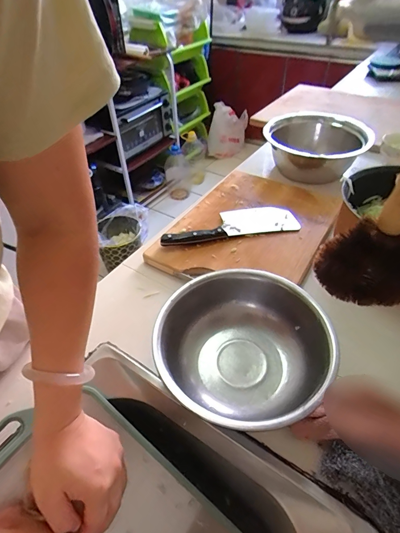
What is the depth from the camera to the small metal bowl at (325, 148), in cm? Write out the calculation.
Opposite edges: (263, 135), (375, 135)
Real span across the view ≈ 29.0 cm
Span in pixels = 375 − 263 = 112 px
Focal length ≈ 320 px
Depth = focal length × real span ÷ span in pixels = 320 × 29.0 ÷ 112 = 82.9 cm
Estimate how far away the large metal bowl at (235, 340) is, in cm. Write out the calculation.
Opposite edges: (152, 351), (339, 351)
Real span across the view ≈ 25.0 cm
Span in pixels = 339 − 152 = 187 px
Depth = focal length × real span ÷ span in pixels = 320 × 25.0 ÷ 187 = 42.8 cm
